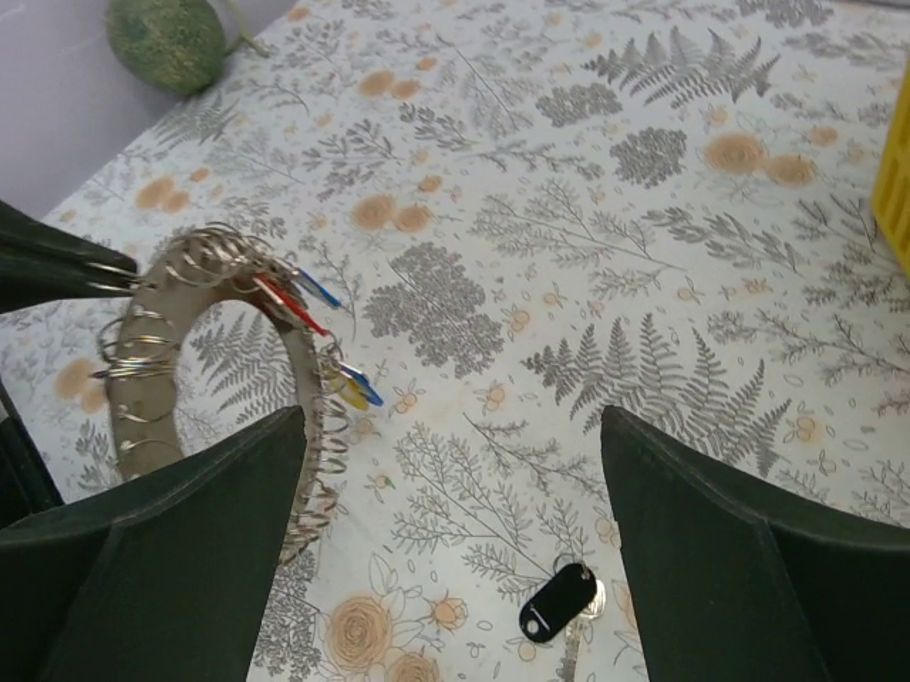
Question: Given the gripper's current pointing direction, how far ahead of the fingertips is the yellow basket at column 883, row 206? Reply in plain English.
Answer: The approach depth from the fingertips to the yellow basket is about 194 millimeters.

Question: Is the yellow basket left or right of the robot hand? Reply in plain English.
Answer: Relative to the end effector, the yellow basket falls on the right.

